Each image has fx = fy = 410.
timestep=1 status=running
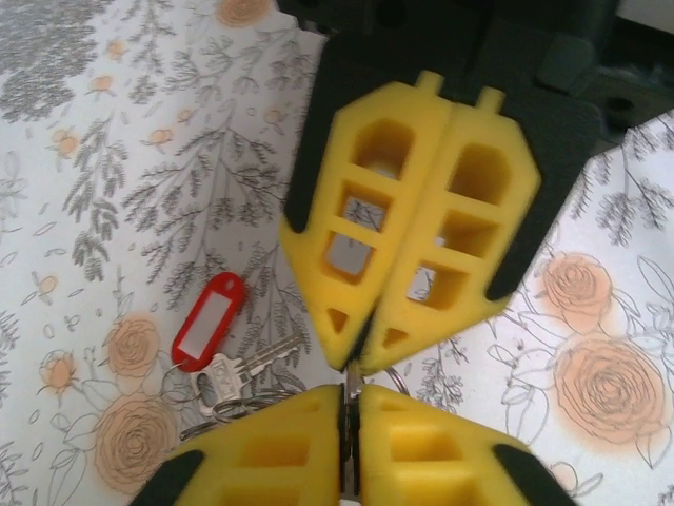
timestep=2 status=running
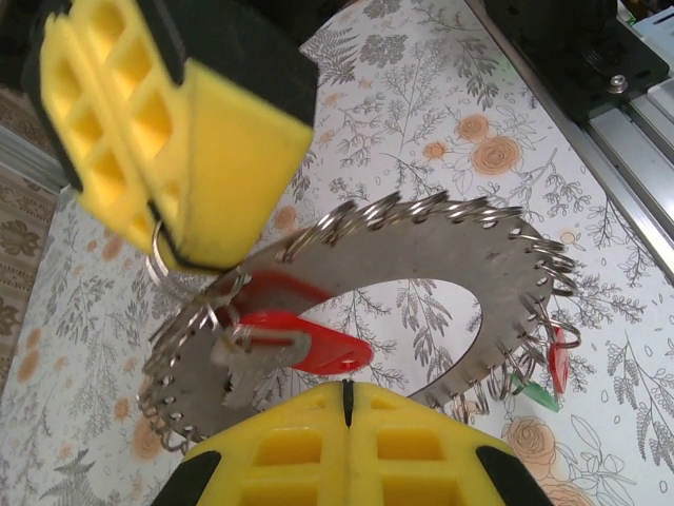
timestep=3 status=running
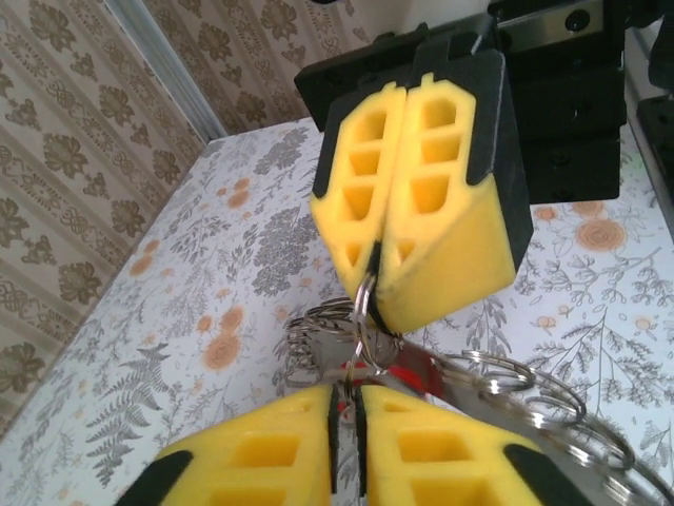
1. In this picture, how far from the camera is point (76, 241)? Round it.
~63 cm
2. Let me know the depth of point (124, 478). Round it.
~39 cm
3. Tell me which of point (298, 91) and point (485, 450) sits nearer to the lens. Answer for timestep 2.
point (485, 450)
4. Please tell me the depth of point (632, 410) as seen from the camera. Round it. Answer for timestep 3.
~28 cm
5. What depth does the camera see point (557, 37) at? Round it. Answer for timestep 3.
~12 cm
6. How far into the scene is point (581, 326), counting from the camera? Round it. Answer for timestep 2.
~26 cm
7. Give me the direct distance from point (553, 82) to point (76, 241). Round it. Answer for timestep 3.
~69 cm
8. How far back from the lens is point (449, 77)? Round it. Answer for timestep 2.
~41 cm
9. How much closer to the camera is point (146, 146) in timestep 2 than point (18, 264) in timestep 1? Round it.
14 cm
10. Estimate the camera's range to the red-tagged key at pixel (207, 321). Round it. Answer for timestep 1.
~19 cm
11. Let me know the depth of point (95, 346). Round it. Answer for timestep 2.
~48 cm
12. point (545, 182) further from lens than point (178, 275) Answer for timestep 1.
no
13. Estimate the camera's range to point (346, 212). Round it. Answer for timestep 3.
~11 cm
